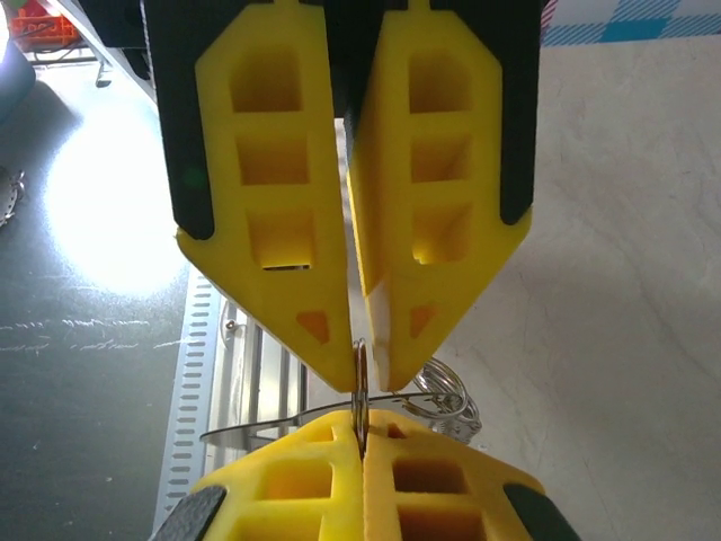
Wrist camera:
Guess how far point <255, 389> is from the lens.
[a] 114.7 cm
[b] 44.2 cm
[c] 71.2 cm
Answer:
b
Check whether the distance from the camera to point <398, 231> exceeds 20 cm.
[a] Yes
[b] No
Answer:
b
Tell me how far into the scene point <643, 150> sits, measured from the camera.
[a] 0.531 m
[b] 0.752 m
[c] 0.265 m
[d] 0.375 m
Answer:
a
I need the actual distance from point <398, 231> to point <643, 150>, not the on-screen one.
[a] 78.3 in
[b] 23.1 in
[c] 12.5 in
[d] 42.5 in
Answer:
b
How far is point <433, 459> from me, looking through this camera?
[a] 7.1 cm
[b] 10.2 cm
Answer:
a
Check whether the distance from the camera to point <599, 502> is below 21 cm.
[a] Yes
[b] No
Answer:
b
